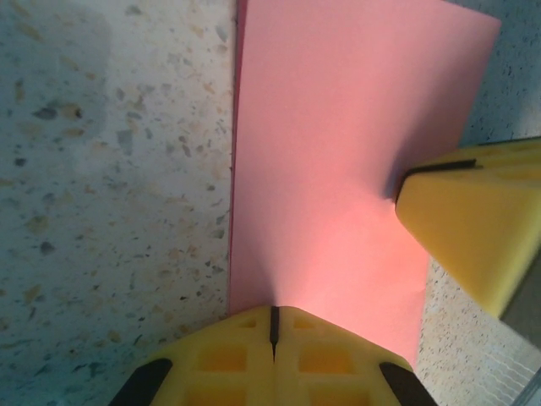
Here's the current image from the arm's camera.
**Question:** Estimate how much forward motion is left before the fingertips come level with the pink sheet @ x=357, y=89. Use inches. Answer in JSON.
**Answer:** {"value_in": 0.9}

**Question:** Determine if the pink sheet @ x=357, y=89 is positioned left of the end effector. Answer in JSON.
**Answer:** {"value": false}

